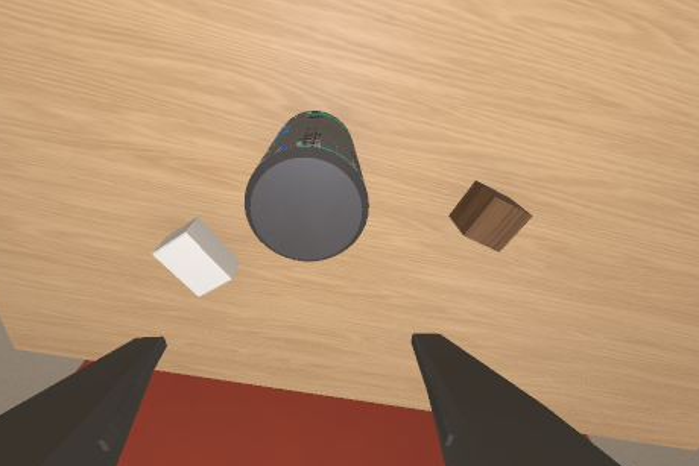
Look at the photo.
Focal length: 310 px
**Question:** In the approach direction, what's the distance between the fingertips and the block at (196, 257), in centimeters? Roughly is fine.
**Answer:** Approximately 18 centimeters.

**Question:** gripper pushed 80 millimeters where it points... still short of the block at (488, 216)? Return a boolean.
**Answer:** True

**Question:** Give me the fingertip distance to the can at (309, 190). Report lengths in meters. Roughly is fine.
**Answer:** The can at (309, 190) is 0.08 meters away.

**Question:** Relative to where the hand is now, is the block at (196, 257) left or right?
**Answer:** Easy: left.

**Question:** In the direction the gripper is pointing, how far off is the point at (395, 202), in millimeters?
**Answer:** Around 205 millimeters to go.

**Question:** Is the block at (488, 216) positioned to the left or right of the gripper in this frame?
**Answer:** It's right for the block at (488, 216).

